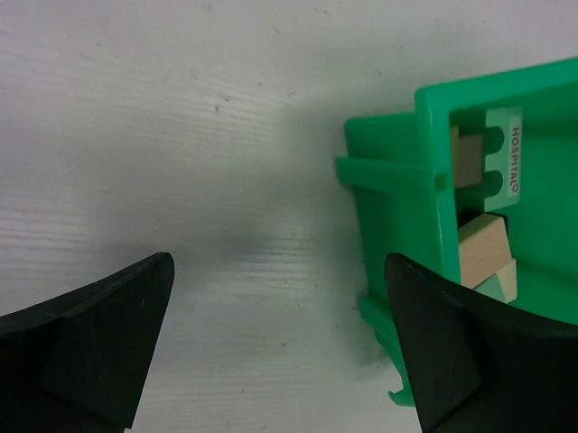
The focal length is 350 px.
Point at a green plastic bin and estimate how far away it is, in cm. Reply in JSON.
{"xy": [396, 169], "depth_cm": 15.2}
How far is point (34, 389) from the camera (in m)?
0.072
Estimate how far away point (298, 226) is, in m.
0.203
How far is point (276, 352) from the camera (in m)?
0.215
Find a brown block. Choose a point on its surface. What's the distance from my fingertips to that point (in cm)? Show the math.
Where the fingertips would meet: pixel (275, 277), depth ≈ 14.8 cm
Brown block: pixel (484, 247), depth ≈ 21.2 cm
Ahead = object depth - fingertip depth = 21.2 - 14.8 = 6.4 cm
Right of the fingertips ≈ 12.3 cm
Down from the fingertips ≈ -0.7 cm
Distance = √(ahead² + right² + down²) = √(6.4² + 12.3² + (-0.7)²) = 13.9 cm
